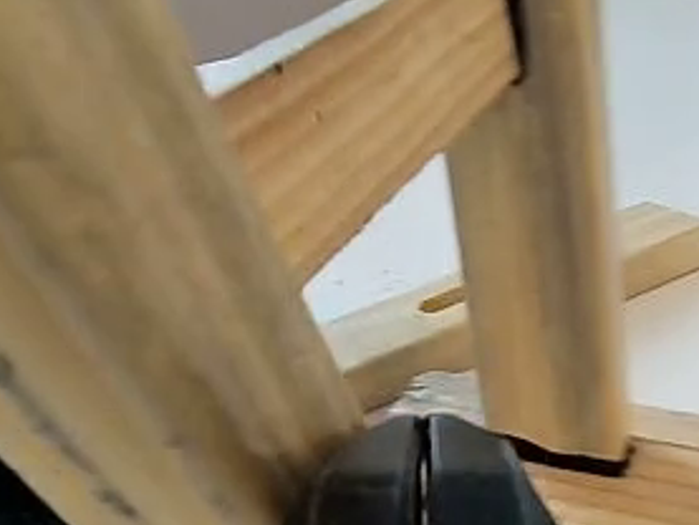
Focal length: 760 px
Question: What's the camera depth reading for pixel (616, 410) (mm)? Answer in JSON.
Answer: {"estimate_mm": 178}

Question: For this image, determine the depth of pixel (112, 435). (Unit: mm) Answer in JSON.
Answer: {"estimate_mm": 88}

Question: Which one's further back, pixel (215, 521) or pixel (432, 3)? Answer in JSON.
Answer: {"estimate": "pixel (432, 3)"}

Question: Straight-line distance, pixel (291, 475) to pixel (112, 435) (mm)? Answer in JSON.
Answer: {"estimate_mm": 22}

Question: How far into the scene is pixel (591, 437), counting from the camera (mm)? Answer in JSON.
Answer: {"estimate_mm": 179}

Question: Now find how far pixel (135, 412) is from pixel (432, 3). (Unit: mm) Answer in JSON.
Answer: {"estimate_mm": 78}

